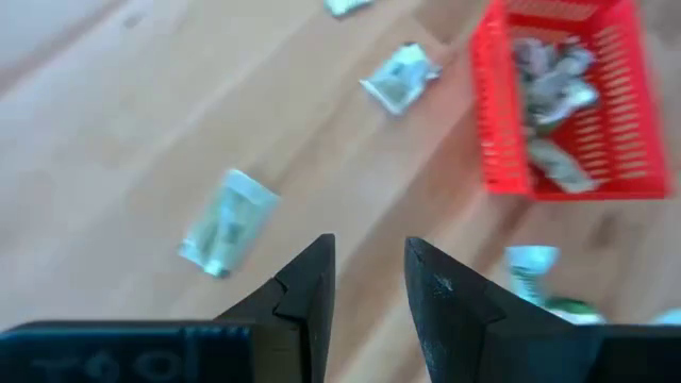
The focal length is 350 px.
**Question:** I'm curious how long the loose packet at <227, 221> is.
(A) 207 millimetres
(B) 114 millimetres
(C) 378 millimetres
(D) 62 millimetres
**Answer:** D

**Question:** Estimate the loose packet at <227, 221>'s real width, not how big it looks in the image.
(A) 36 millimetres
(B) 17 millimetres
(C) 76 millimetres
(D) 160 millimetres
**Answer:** A

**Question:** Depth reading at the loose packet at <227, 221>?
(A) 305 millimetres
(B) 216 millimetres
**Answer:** B

